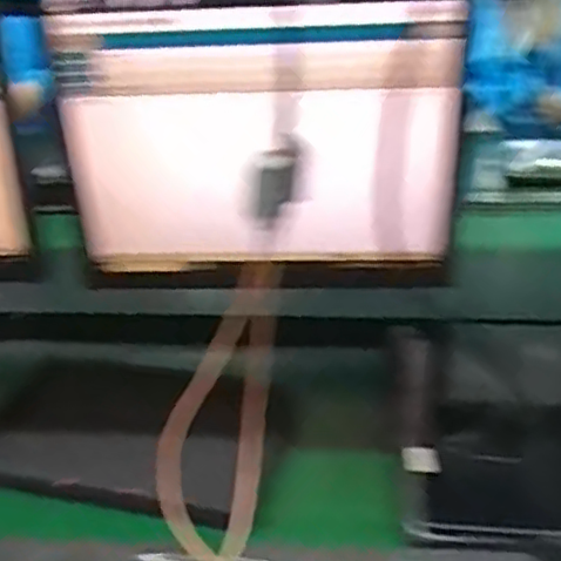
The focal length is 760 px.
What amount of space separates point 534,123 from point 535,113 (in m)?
0.02

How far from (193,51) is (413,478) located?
39.8 cm

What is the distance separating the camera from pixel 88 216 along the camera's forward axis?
76.0 centimetres

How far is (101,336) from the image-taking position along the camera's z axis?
77.4 centimetres

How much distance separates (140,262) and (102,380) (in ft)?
0.41

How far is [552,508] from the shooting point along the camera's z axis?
0.52 metres

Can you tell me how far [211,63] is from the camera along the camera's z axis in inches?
26.75

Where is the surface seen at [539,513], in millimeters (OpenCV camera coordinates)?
(173, 156, 515)

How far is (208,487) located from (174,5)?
0.40m

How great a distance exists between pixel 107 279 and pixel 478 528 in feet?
1.43

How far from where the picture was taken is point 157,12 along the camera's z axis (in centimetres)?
63.2

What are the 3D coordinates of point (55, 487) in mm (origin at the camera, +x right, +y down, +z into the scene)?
(-164, 151, 553)

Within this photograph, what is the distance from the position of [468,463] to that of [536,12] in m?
1.01

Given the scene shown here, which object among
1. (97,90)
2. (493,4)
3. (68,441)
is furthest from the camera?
(493,4)

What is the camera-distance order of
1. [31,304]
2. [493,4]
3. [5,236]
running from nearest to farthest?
[31,304] → [5,236] → [493,4]

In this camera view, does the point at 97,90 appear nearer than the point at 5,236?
Yes

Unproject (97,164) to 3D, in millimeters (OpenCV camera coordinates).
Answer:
(-172, -109, 717)

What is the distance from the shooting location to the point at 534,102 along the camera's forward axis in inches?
55.66

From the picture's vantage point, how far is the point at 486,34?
1.31m

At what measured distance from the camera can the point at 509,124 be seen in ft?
4.71

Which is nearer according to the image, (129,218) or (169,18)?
(169,18)

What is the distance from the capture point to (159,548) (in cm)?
49.0
